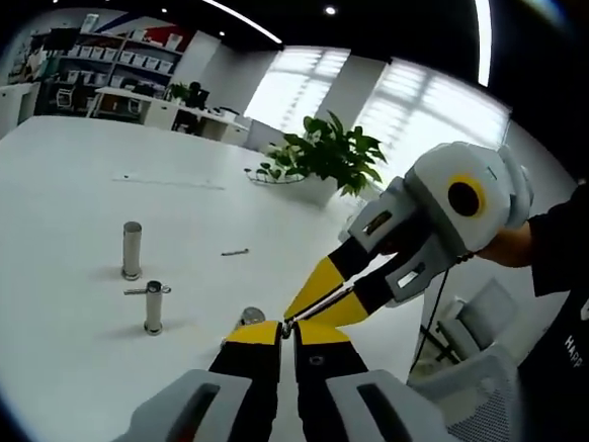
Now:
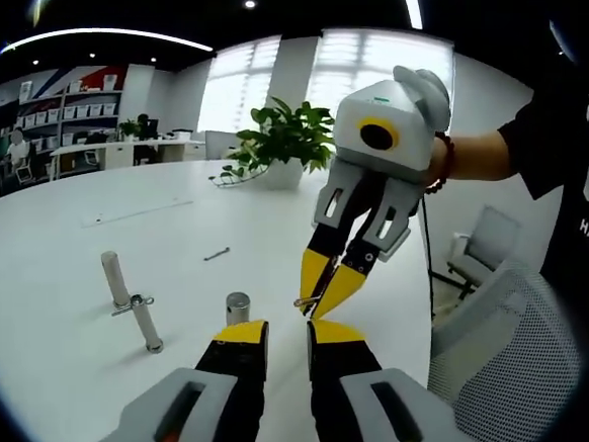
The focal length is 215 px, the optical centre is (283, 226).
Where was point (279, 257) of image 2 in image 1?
[293, 274]
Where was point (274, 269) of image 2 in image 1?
[286, 285]
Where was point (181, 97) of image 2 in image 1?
[238, 78]
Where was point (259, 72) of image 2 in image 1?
[320, 79]
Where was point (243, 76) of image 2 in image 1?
[303, 78]
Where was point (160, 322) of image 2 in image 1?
[166, 307]
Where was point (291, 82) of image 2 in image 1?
[348, 99]
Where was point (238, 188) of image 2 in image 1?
[269, 188]
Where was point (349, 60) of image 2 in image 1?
[409, 95]
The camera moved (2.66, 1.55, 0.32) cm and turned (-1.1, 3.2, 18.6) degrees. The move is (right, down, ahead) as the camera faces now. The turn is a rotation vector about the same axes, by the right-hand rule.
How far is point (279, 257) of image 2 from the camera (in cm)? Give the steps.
Match in image 1: (293, 274)
Lens distortion: small
With the camera's turn undone = (293, 274) rotated by (1.1, -3.2, -18.6) degrees = (295, 266)
Shift in x = 295 − 279 = 16 px
Pixels from centre = 295 − 283 = 12 px
Depth = (focal length × move right − pixels from centre × move ahead) / shift = (215 × 2.66 − 12 × 0.32) / 16 = (571.9 − 3.84) / 16 = 568.06 / 16 = 35.5 cm
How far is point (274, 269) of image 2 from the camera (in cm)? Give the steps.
Match in image 1: (286, 285)
Lens distortion: small
With the camera's turn undone = (286, 285) rotated by (1.1, -3.2, -18.6) degrees = (292, 278)
Shift in x = 292 − 274 = 18 px
Pixels from centre = 292 − 283 = 9 px
Depth = (focal length × move right − pixels from centre × move ahead) / shift = (215 × 2.66 − 9 × 0.32) / 18 = (571.9 − 2.88) / 18 = 569.02 / 18 = 31.6 cm
